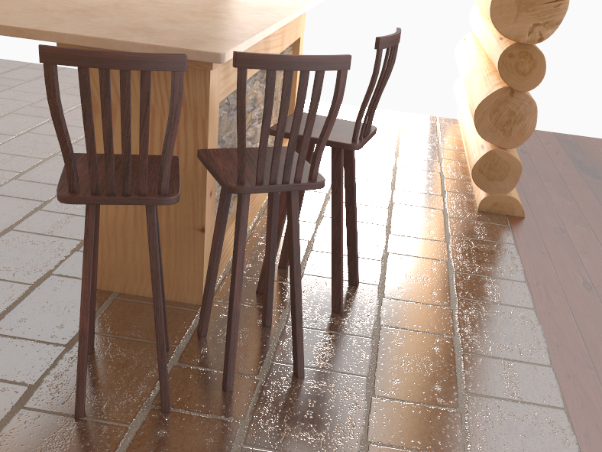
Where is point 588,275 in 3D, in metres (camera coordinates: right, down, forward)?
(1.69, 0.29, 3.91)

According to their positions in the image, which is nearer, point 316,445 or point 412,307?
point 316,445

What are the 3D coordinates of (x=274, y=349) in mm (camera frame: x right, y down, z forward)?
(-114, 539, 2963)

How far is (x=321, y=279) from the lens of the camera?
3.59 metres

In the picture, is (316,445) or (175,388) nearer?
(316,445)

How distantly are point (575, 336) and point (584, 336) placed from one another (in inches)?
1.9

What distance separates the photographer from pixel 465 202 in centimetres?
484

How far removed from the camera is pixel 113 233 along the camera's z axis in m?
3.17

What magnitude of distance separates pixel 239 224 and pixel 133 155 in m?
0.47

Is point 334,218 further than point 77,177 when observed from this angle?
Yes

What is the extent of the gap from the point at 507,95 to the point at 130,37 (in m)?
2.71

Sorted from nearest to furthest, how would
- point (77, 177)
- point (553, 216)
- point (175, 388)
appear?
point (77, 177)
point (175, 388)
point (553, 216)

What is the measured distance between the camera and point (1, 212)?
401cm

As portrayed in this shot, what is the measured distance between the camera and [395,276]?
3690 millimetres

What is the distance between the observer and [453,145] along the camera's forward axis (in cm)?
616

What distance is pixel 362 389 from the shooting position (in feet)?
9.04

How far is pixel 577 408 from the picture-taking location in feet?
9.02

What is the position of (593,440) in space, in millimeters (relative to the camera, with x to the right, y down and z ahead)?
(1129, 830, 2576)

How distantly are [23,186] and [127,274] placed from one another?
1.55 m

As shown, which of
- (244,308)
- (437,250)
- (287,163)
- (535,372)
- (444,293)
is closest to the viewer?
(287,163)

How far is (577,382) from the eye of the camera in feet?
9.57

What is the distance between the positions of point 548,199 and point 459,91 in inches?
79.4

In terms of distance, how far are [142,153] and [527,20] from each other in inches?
115
